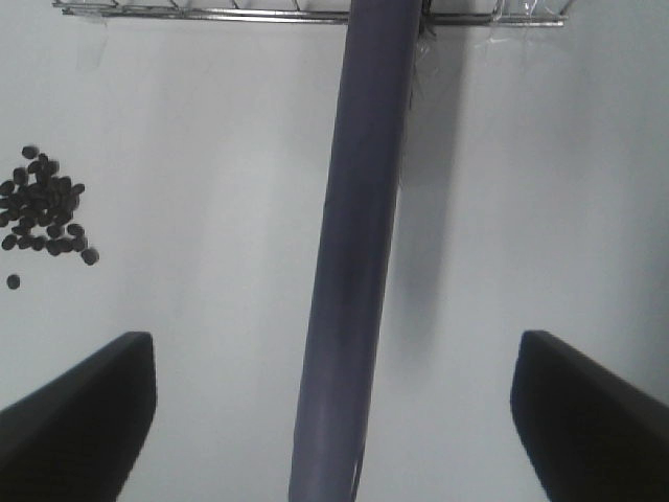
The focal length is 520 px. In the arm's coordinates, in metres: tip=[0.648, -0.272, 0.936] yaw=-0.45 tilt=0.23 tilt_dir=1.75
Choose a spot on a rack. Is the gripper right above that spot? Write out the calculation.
Rack: at (521, 15)
Spot straight below the gripper: (359, 279)
Offset right in the image ~ 0.079 m
Offset up in the image ~ 0.121 m
Image right, in the arm's axes = (cos(yaw), sin(yaw)) = (cos(-0.45), sin(-0.45)) = (0.900, -0.435)
Image up, in the arm's axes = (-sin(yaw), cos(yaw)) = (0.435, 0.900)
Move = offset right * image right + offset up * image up = 0.079 * (0.900, -0.435) + 0.121 * (0.435, 0.900) = (0.124, 0.075) m
New position = tip + move = (0.648, -0.272) + (0.124, 0.075) = (0.772, -0.197) m
Length of the move = sqrt(0.124**2 + 0.075**2) = 0.145 m
Lined up (within 0.02 m)? 0.145 >= 0.02, so no
